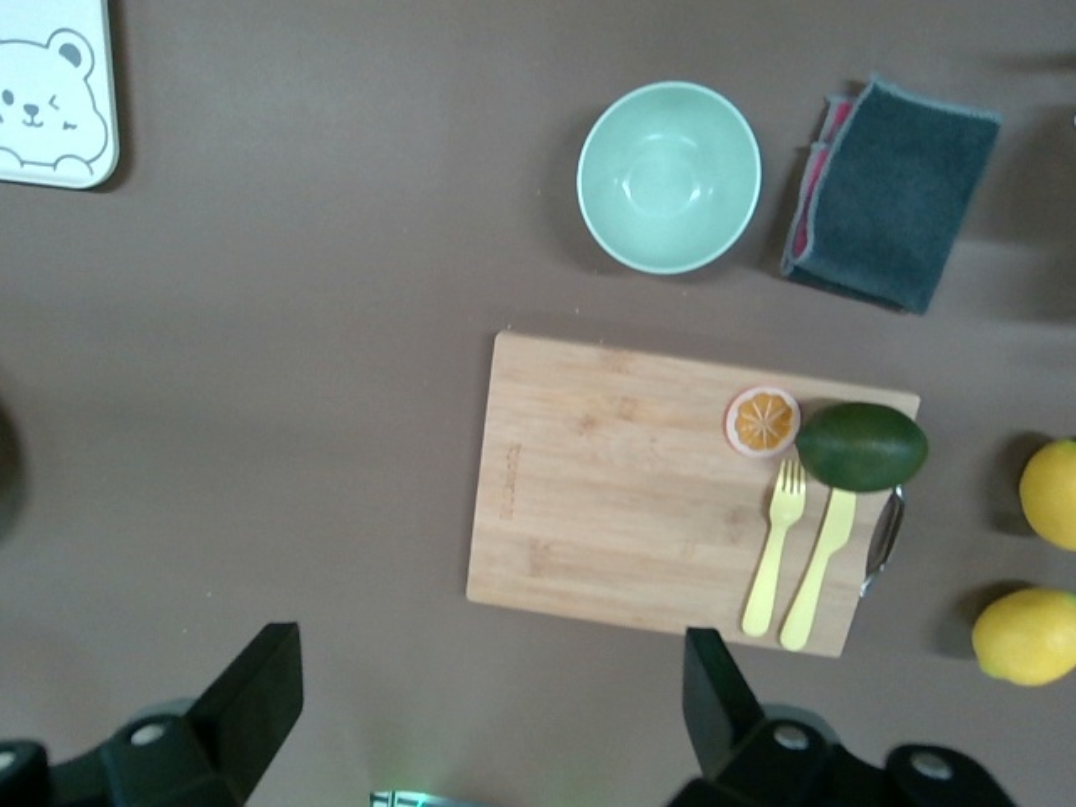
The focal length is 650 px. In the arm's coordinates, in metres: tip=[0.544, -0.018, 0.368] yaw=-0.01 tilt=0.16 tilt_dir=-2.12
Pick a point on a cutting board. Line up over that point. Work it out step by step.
Cutting board: pixel (622, 511)
Going straight down, the gripper lands at: (560, 370)
Gap right in the picture ~ 0.051 m
Gap up in the picture ~ -0.118 m
Picture right, in the arm's axes = (cos(yaw), sin(yaw)) = (cos(-0.01), sin(-0.01)) = (1.000, -0.010)
Picture up, in the arm's axes = (-sin(yaw), cos(yaw)) = (0.010, 1.000)
Move = gap right * picture right + gap up * picture up = 0.051 * (1.000, -0.010) + (-0.118) * (0.010, 1.000) = (0.050, -0.119) m
Goal = tip + move = (0.544, -0.018) + (0.050, -0.119) = (0.594, -0.137) m
Length of the move = sqrt(0.050**2 + (-0.119)**2) = 0.129 m
Already lined up (within 0.02 m)? 0.129 >= 0.02, so no
